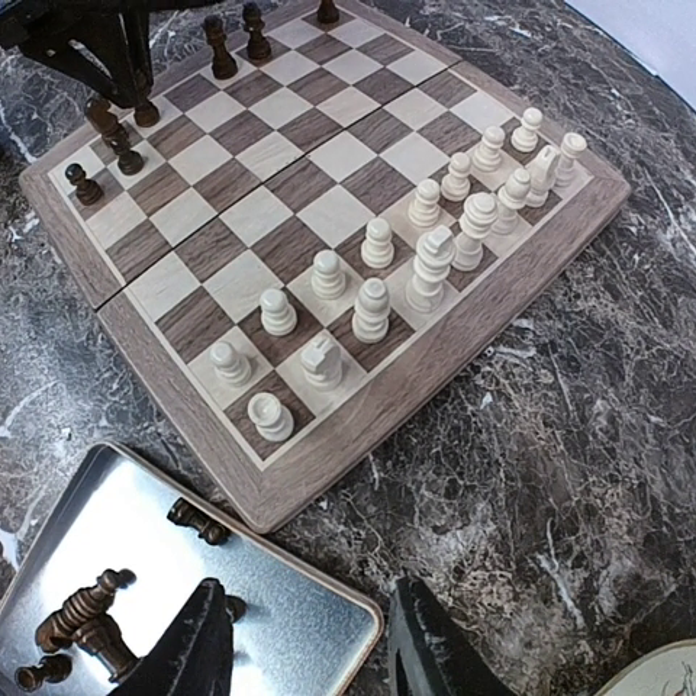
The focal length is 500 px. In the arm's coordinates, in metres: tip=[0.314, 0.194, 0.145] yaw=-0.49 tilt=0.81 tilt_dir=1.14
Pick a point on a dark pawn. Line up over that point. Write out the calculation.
Dark pawn: pixel (87, 192)
Spot straight below the gripper: (328, 562)
Error right in the image: about -0.138 m
Error up in the image: about 0.197 m
Image right, in the arm's axes = (cos(yaw), sin(yaw)) = (cos(-0.49), sin(-0.49)) = (0.882, -0.471)
Image up, in the arm's axes = (-sin(yaw), cos(yaw)) = (0.471, 0.882)
Move = error right * image right + error up * image up = -0.138 * (0.882, -0.471) + 0.197 * (0.471, 0.882) = (-0.029, 0.239) m
Goal = tip + move = (0.314, 0.194) + (-0.029, 0.239) = (0.285, 0.433) m
Distance to move = sqrt((-0.029)^2 + 0.239^2) = 0.241 m
Lined up already (within 0.02 m)? 0.241 >= 0.02, so no
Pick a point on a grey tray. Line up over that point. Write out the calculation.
Grey tray: pixel (308, 631)
Spot straight below the gripper: (328, 562)
Error right in the image: about -0.009 m
Error up in the image: about -0.034 m
Image right, in the arm's axes = (cos(yaw), sin(yaw)) = (cos(-0.49), sin(-0.49)) = (0.882, -0.471)
Image up, in the arm's axes = (-sin(yaw), cos(yaw)) = (0.471, 0.882)
Move = error right * image right + error up * image up = -0.009 * (0.882, -0.471) + (-0.034) * (0.471, 0.882) = (-0.024, -0.026) m
Goal = tip + move = (0.314, 0.194) + (-0.024, -0.026) = (0.290, 0.168) m
Distance to move = sqrt((-0.024)^2 + (-0.026)^2) = 0.035 m
Lined up already (within 0.02 m)? 0.035 >= 0.02, so no
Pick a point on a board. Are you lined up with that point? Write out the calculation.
Board: pixel (274, 160)
Spot straight below the gripper: (328, 562)
Error right in the image: about -0.027 m
Error up in the image: about 0.212 m
Image right, in the arm's axes = (cos(yaw), sin(yaw)) = (cos(-0.49), sin(-0.49)) = (0.882, -0.471)
Image up, in the arm's axes = (-sin(yaw), cos(yaw)) = (0.471, 0.882)
Move = error right * image right + error up * image up = -0.027 * (0.882, -0.471) + 0.212 * (0.471, 0.882) = (0.076, 0.200) m
Goal = tip + move = (0.314, 0.194) + (0.076, 0.200) = (0.390, 0.394) m
Distance to move = sqrt(0.076^2 + 0.200^2) = 0.214 m
Lined up (within 0.02 m)? 0.214 >= 0.02, so no
